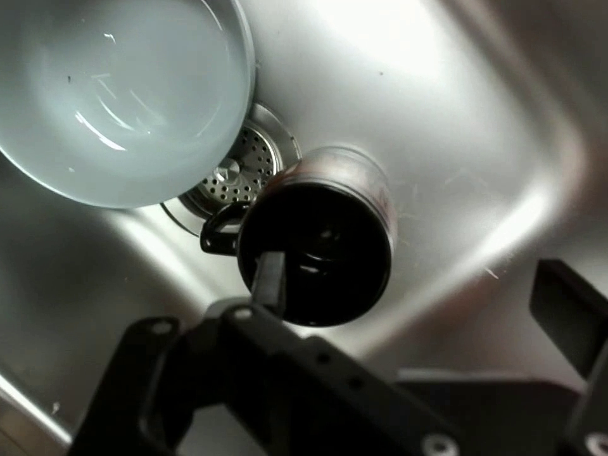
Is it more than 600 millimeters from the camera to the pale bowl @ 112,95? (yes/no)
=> No.
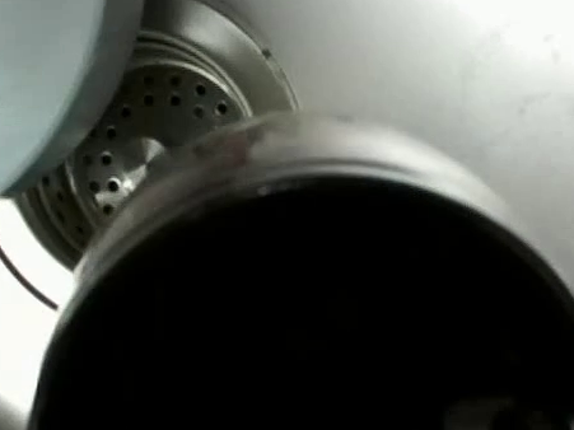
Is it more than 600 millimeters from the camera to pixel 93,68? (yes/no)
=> No.
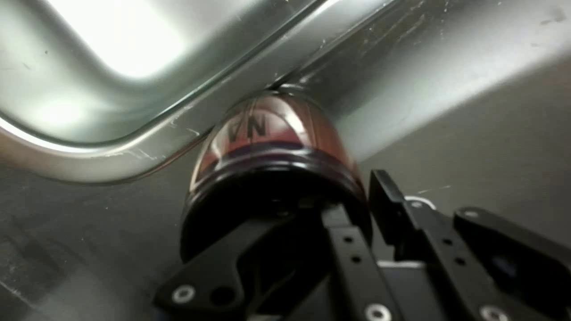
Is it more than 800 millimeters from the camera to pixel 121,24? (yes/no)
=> No.
